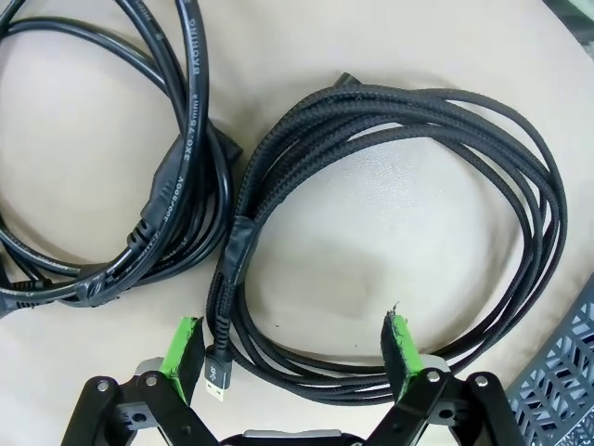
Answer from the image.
What's the range from the camera to the point at (x=38, y=268) (mm)? Roughly is fine. 134mm
What's the range from the camera to the point at (x=449, y=216) (mm)? Roughly is fine. 150mm
What's the range from the camera to the point at (x=79, y=88) (mm)? Roughly is fine. 111mm
What's the range from the camera to the point at (x=51, y=218) (mm)? Roughly is fine. 131mm
What's the range from the camera to the point at (x=361, y=364) (mm)? Roughly is fine. 182mm
What's the range from the camera to the point at (x=410, y=273) (mm)? Roughly is fine. 160mm
what is distance of the point at (x=70, y=281) to the camera
[mm] Roughly is fine. 136mm
distance the point at (x=70, y=281) and the point at (x=410, y=273)
[mm] Roughly is fine. 169mm
